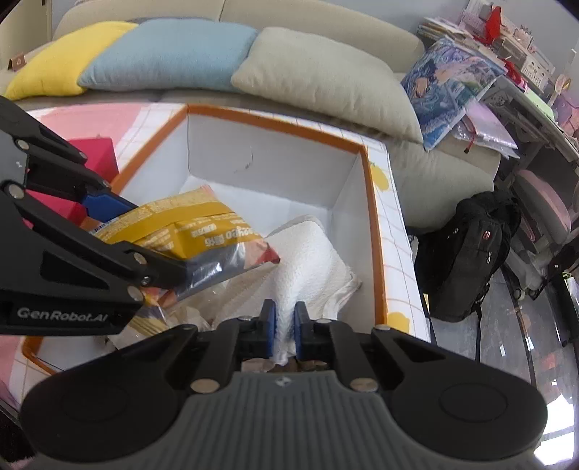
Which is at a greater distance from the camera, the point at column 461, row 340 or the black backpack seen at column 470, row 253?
point at column 461, row 340
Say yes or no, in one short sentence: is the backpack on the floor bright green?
No, the backpack is black.
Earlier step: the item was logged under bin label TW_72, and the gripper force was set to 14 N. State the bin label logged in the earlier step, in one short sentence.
The bin label was TW_72.
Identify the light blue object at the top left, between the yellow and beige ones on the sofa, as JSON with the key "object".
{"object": "pillow"}
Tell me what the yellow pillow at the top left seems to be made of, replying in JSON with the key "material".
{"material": "fabric"}
